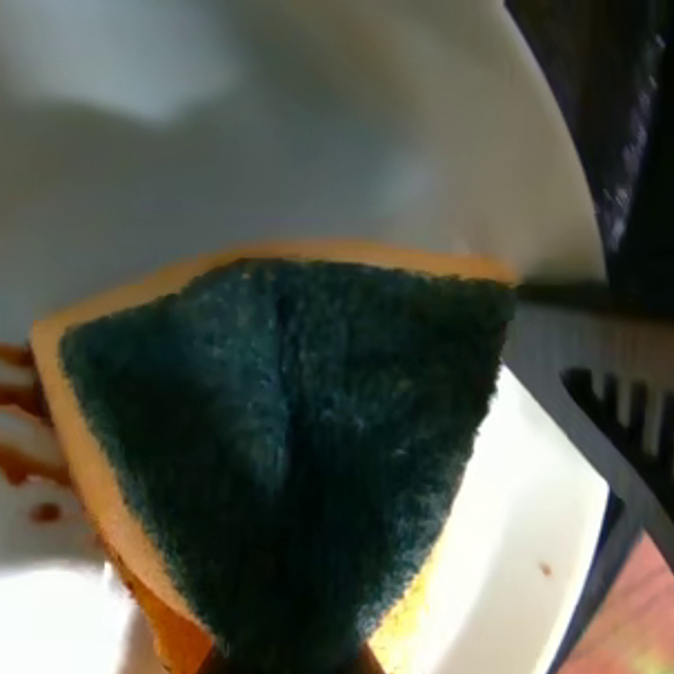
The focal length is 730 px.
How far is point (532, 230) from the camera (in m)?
0.102
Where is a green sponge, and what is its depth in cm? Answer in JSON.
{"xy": [285, 388], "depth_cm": 7.3}
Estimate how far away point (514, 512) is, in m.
0.136
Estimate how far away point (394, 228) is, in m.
0.108
